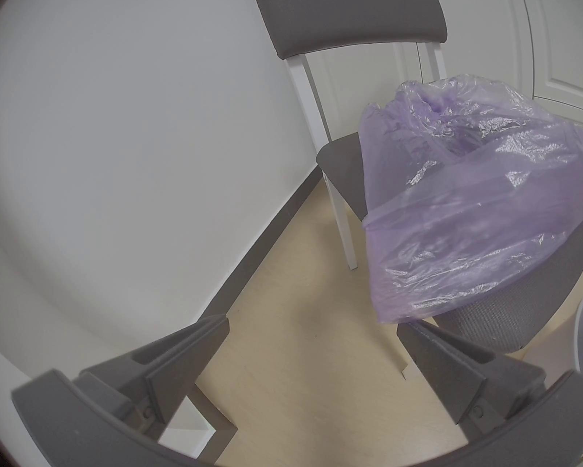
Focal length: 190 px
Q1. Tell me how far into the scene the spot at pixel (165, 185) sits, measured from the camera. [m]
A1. 0.478

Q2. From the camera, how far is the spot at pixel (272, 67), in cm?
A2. 68.1

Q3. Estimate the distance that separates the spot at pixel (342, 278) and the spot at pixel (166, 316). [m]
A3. 0.580

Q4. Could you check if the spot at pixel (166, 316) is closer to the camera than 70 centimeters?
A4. Yep.

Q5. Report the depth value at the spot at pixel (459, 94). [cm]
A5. 16.5

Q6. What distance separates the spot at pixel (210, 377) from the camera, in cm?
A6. 51.3

